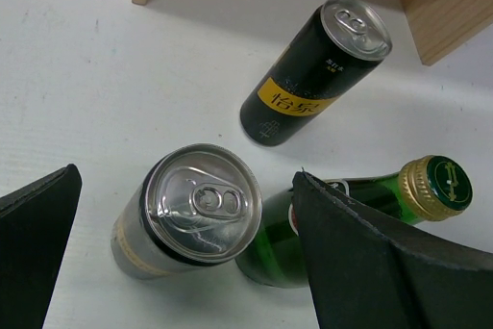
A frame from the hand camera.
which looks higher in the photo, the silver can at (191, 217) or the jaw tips The jaw tips are higher in the photo.
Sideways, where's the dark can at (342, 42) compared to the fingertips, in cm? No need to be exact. It comes to 10 centimetres to the right.
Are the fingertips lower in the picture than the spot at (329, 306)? Nope.
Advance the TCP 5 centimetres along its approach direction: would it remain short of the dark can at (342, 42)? Yep
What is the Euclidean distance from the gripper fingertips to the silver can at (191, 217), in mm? About 24 millimetres from the silver can at (191, 217).
